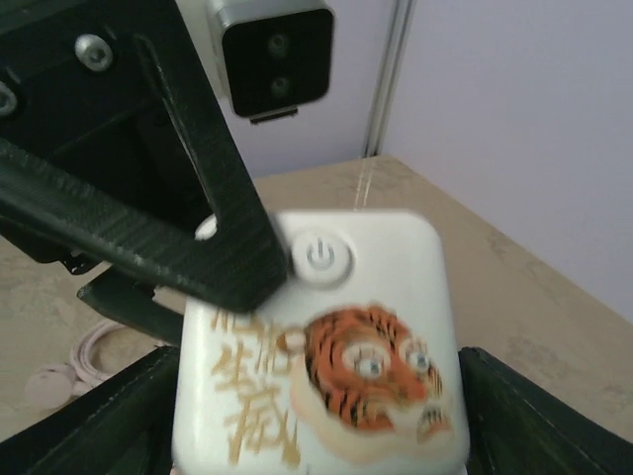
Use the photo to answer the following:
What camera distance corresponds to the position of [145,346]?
39.7 centimetres

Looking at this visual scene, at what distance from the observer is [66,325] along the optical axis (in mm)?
405

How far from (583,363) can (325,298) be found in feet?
1.620

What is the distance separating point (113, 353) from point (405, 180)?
0.559 metres

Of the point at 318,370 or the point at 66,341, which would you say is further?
the point at 66,341

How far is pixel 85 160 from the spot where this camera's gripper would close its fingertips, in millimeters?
87

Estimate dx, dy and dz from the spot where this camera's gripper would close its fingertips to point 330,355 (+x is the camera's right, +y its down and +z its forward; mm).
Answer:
(2, -10, -22)

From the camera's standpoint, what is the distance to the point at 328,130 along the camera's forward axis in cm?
76.9

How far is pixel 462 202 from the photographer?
0.693 metres

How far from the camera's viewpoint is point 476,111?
2.031 ft

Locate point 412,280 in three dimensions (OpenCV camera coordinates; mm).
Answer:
(20, 9, 81)

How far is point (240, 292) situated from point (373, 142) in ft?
2.603

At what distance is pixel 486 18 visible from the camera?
56.4 centimetres

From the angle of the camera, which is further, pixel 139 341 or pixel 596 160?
pixel 596 160

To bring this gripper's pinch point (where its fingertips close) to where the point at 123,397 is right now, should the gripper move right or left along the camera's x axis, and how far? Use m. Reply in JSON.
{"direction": "left", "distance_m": 0.035}

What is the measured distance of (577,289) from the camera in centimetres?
54.4

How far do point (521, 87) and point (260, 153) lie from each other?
17.07 inches

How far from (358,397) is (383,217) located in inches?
1.48

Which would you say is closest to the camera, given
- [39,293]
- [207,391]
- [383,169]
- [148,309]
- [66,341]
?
[207,391]

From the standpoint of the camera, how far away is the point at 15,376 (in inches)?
14.02

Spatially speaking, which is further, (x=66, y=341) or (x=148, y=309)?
(x=66, y=341)

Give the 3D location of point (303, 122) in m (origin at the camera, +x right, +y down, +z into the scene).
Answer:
(-0.026, -0.213, 0.728)

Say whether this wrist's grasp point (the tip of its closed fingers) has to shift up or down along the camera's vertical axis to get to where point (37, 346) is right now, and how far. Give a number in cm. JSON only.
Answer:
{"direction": "down", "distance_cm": 7.8}

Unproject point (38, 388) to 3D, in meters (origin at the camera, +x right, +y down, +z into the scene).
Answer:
(-0.237, 0.130, 0.325)

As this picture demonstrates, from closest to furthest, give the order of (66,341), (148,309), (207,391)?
(207,391) → (148,309) → (66,341)

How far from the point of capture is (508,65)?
55.4 cm

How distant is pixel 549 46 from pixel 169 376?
603 millimetres
